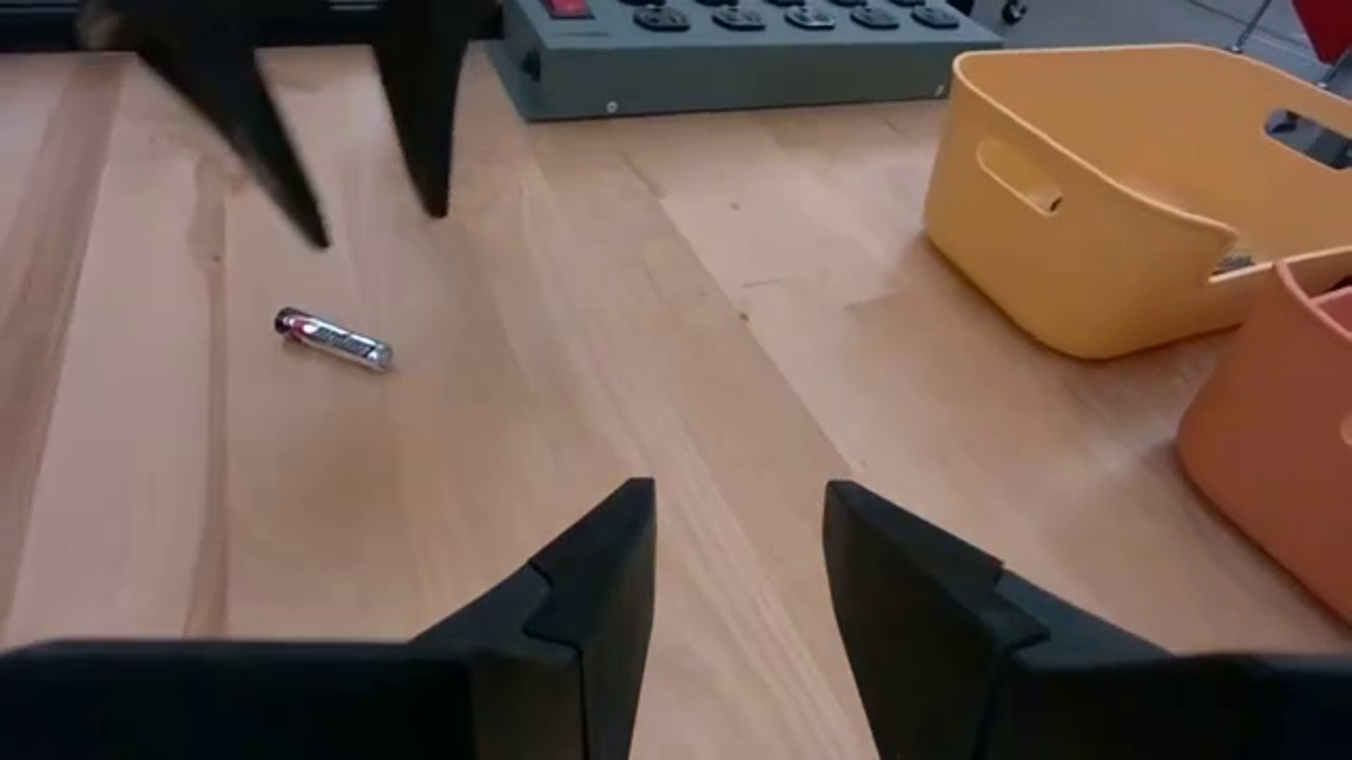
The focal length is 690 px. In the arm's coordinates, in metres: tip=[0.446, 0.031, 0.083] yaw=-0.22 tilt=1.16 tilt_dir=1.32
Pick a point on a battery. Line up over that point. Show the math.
Battery: at (334, 338)
Spot straight below the gripper: (702, 708)
Error right in the image ≈ -0.125 m
Error up in the image ≈ 0.113 m
Image right, in the arm's axes = (cos(yaw), sin(yaw)) = (cos(-0.22), sin(-0.22)) = (0.976, -0.218)
Image up, in the arm's axes = (-sin(yaw), cos(yaw)) = (0.218, 0.976)
Move = error right · image right + error up · image up = -0.125 · (0.976, -0.218) + 0.113 · (0.218, 0.976) = (-0.097, 0.138) m
Target = tip + move = (0.446, 0.031) + (-0.097, 0.138) = (0.349, 0.169) m
Length of the move = √((-0.097)² + 0.138²) = 0.169 m
Lined up before moving (within 0.02 m)? 0.169 ≥ 0.02, so no
